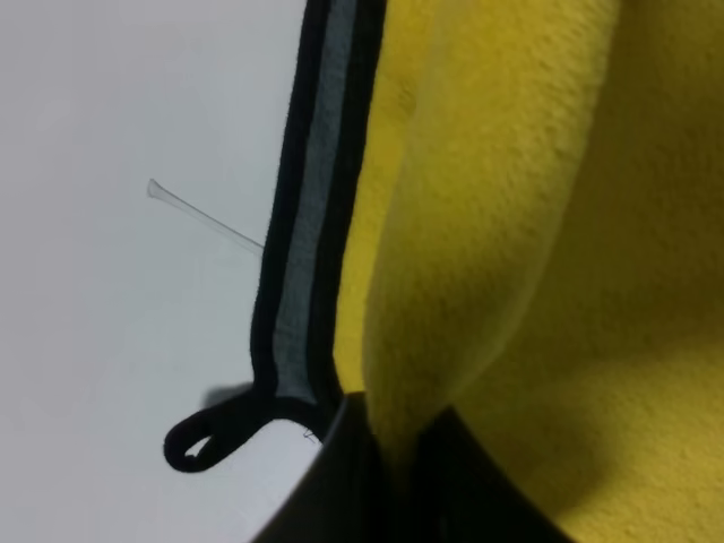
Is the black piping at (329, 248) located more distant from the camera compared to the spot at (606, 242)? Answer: Yes.
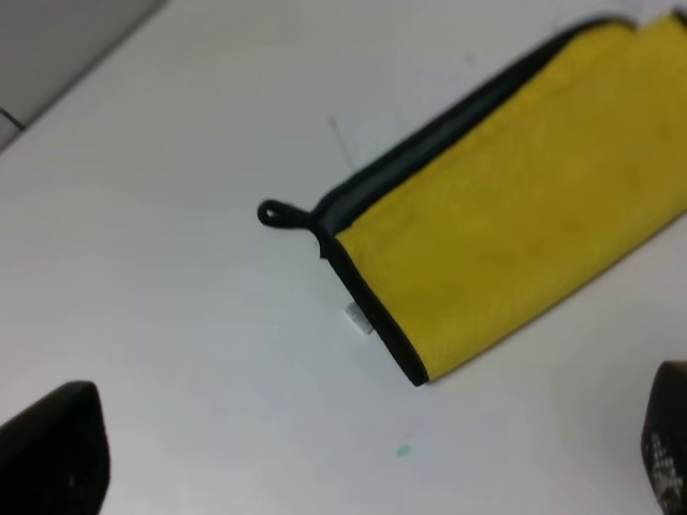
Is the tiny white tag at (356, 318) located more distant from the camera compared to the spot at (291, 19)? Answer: No.
